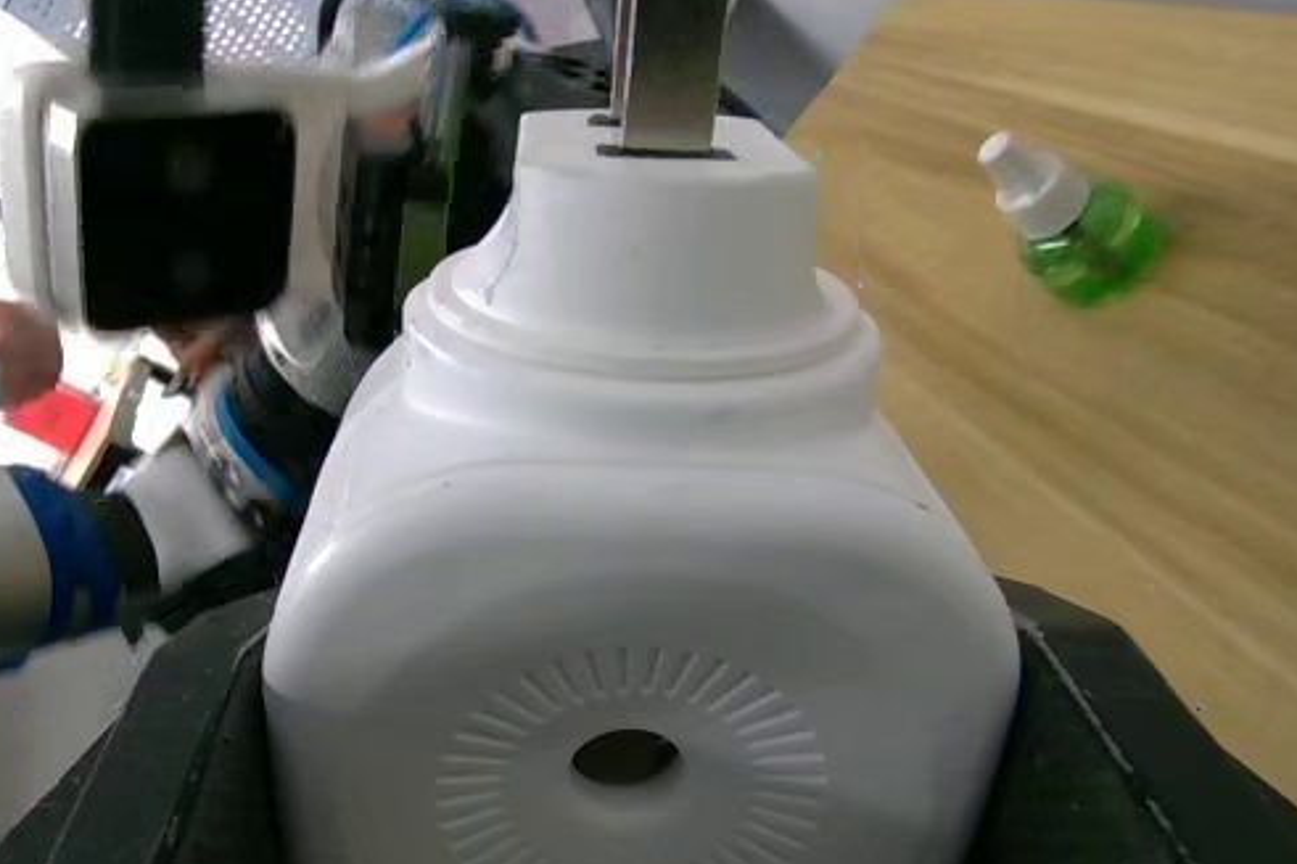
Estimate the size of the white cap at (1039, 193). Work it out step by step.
Actual span ≈ 4.6 cm
Opposite edges: (983, 148), (1074, 221)
Span in pixels = √((1074 − 983)² + (221 − 148)²) = 117 px
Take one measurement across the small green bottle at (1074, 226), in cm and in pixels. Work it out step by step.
Actual span ≈ 8.0 cm
Opposite edges: (987, 140), (1131, 283)
Span in pixels = √((1131 − 987)² + (283 − 140)²) = 203 px
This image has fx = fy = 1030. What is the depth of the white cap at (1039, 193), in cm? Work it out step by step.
Distance = focal length × actual span ÷ span in pixels = 1030 × 4.6 ÷ 117 = 40.5 cm
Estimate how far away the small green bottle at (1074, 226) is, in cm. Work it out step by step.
Distance = focal length × actual span ÷ span in pixels = 1030 × 8.0 ÷ 203 = 40.6 cm
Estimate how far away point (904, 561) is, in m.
0.07
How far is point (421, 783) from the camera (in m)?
0.08
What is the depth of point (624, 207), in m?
0.07
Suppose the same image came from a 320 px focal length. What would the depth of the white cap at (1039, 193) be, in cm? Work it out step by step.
Distance = focal length × actual span ÷ span in pixels = 320 × 4.6 ÷ 117 = 12.6 cm
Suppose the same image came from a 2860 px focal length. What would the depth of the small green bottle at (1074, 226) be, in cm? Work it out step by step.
Distance = focal length × actual span ÷ span in pixels = 2860 × 8.0 ÷ 203 = 112.7 cm
